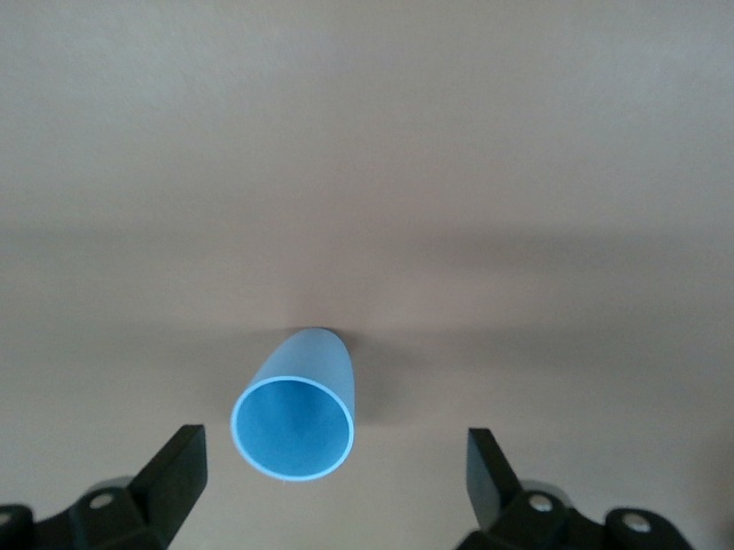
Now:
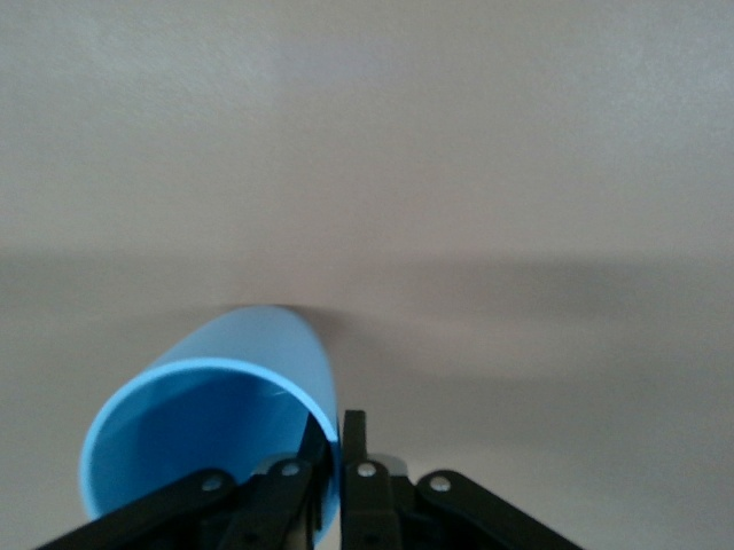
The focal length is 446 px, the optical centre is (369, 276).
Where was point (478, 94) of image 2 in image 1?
[451, 196]
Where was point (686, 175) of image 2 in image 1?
[577, 242]
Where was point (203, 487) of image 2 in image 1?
on the gripper
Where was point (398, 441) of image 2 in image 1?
[402, 403]
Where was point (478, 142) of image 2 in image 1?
[451, 224]
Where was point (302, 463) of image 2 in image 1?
on the gripper
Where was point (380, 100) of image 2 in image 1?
[391, 200]
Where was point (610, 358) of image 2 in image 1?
[534, 350]
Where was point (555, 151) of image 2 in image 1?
[497, 229]
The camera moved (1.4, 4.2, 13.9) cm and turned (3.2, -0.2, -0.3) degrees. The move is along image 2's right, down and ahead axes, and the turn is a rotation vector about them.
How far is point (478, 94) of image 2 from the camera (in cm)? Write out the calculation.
In image 1: (451, 196)
Lens distortion: small
Without the rotation = (451, 196) rotated by (-3.2, 0.2, 0.3) degrees = (452, 222)
Shift in y = 222 - 94 = 128 px
Pixels from centre = 222 - 276 = -54 px
Depth = (focal length * move down - pixels from centre * move ahead) / shift = (446 * 4.2 - (-54) * 13.9) / 128 = (1873.2 - (-750.6)) / 128 = 2623.8 / 128 = 20.5 cm
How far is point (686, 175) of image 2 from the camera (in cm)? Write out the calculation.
In image 1: (577, 242)
Lens distortion: small
Without the rotation = (577, 242) rotated by (-3.2, 0.2, 0.3) degrees = (578, 268)
Shift in x = 578 - 686 = -108 px
Pixels from centre = 578 - 369 = 209 px
Depth = (focal length * move right - pixels from centre * move ahead) / shift = (446 * 1.4 - 209 * 13.9) / (-108) = (624.4 - 2905.1) / (-108) = -2280.7 / (-108) = 21.1 cm
